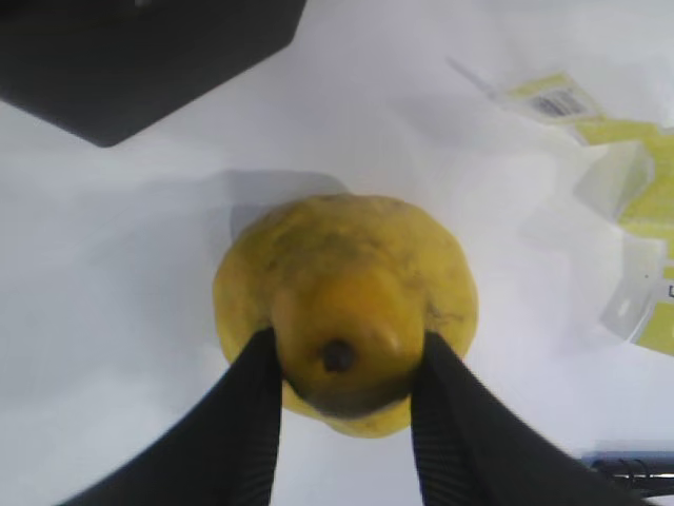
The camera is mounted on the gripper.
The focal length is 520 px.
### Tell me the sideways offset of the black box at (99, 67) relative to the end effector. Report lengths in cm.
4.7 centimeters left, more or less.

